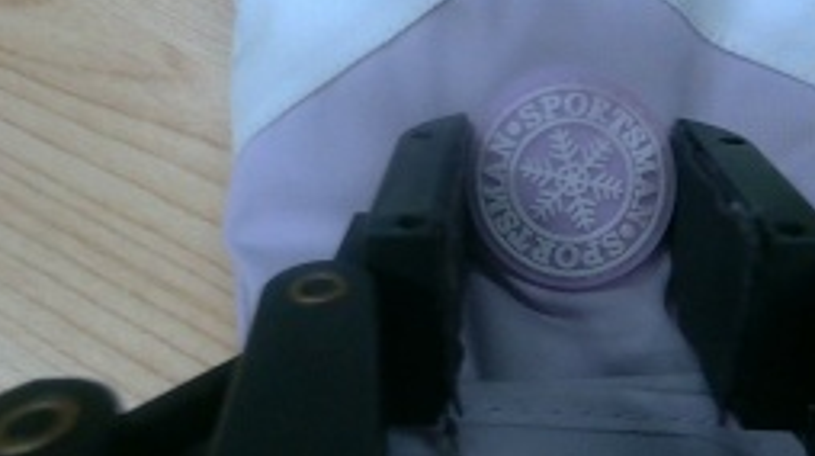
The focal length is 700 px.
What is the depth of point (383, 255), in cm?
7.1
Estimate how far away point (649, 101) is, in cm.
10.3
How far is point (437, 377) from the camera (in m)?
0.075
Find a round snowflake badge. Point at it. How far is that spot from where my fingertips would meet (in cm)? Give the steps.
Where the fingertips would meet: pixel (554, 187), depth ~ 11.2 cm
Round snowflake badge: pixel (572, 178), depth ~ 9.5 cm
Forward = object depth - fingertip depth = 9.5 - 11.2 = -1.7 cm
Right of the fingertips ~ 0.1 cm
Down from the fingertips ~ -0.2 cm
Straight-line distance = sqrt(forward**2 + right**2 + down**2) = sqrt((-1.7)**2 + 0.1**2 + (-0.2)**2) = 1.7 cm
